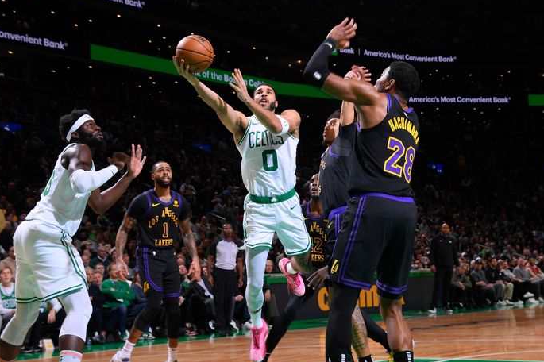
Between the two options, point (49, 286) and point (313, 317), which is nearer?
point (49, 286)

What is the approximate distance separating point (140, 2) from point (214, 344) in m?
20.0

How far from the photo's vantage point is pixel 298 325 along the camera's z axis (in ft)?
48.1

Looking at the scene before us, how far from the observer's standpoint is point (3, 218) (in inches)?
561

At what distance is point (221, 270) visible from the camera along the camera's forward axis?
43.7 ft

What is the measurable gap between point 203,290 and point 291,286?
635 cm

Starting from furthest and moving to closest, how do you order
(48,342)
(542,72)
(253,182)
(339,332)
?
(542,72), (48,342), (253,182), (339,332)

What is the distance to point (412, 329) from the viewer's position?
12601 mm

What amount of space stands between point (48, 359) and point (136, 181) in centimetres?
1331

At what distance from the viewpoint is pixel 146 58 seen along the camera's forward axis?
94.1 feet

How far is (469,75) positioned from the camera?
4279 centimetres

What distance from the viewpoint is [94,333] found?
39.4 ft

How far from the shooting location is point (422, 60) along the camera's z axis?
39.4 meters

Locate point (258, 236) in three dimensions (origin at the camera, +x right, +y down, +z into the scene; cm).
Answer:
(-14, 55, 692)

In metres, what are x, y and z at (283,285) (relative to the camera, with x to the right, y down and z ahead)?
(0.27, 2.35, 15.48)

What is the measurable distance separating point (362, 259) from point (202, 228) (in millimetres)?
13123

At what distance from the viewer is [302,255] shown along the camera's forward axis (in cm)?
715

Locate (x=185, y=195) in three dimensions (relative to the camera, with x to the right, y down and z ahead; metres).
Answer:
(-2.66, 0.45, 21.20)

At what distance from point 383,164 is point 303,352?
5.32 metres

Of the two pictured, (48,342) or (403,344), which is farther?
(48,342)

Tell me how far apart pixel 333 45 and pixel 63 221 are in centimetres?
242

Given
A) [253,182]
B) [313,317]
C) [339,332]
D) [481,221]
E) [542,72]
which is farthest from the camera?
[542,72]

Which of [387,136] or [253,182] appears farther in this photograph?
[253,182]
